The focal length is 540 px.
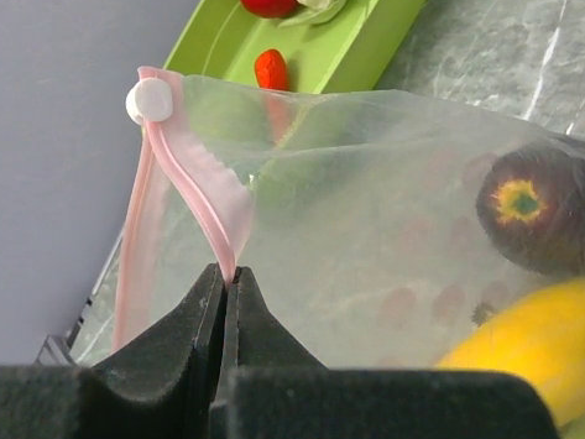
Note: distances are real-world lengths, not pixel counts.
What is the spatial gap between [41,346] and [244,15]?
0.570 meters

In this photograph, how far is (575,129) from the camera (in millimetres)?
401

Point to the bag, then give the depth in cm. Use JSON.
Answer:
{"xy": [408, 235], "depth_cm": 30.0}

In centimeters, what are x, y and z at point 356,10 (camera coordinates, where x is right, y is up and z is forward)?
(6.8, 22.6, 58.0)

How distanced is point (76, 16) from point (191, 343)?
27.99 inches

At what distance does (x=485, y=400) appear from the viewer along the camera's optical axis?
0.034 metres

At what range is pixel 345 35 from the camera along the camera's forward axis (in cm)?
58.2

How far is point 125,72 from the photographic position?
0.744m

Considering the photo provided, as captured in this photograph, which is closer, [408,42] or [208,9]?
[408,42]

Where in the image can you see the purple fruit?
[559,207]

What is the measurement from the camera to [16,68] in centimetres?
65.4

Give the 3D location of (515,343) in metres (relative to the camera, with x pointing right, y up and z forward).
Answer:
(0.106, -0.059, 0.267)

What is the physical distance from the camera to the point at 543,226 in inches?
11.11

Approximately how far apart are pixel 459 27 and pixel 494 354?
0.334 metres

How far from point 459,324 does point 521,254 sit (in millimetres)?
49

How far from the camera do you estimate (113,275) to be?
29.18 inches

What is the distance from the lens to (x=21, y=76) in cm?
66.1

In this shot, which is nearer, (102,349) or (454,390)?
(454,390)
